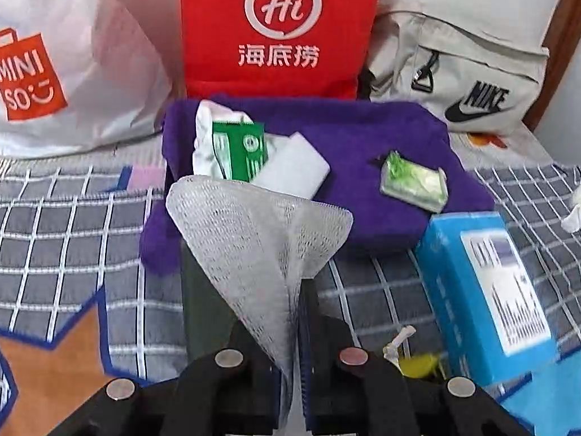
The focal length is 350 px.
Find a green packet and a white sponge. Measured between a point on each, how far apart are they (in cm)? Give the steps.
Green packet: pixel (239, 147), depth ≈ 33.4 cm
White sponge: pixel (295, 168), depth ≈ 31.7 cm
Difference in the image plane ≈ 5.9 cm
Depth difference = 33.4 − 31.7 = 1.7 cm
Distance = √(difference in the image plane² + depth difference²) = √(5.9² + 1.7²) = 6.1 cm
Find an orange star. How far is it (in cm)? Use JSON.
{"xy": [52, 374], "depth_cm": 20.3}
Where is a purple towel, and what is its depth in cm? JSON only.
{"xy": [349, 143], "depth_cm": 42.8}
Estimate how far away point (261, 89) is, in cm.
41.9
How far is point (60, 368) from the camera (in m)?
0.21
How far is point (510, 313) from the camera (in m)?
0.23
